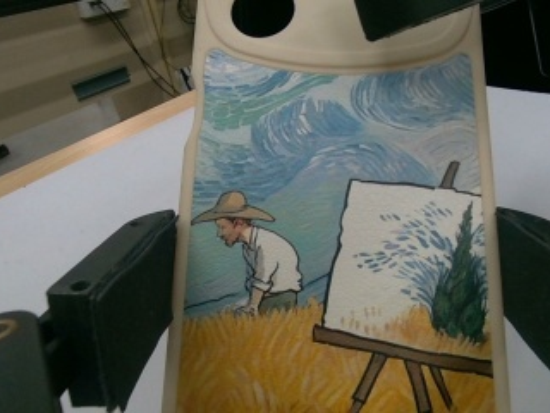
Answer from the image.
**Question:** Depth-wise, which is further back, pixel [507, 116] or pixel [478, 67]?
A) pixel [507, 116]
B) pixel [478, 67]
**Answer:** A)

**Question:** depth of pixel [468, 100]
A) 0.086 m
B) 0.041 m
**Answer:** A)

**Question:** Please determine how far apart pixel [201, 396] and pixel [452, 45] are.
A) 0.100 m
B) 0.064 m
**Answer:** A)

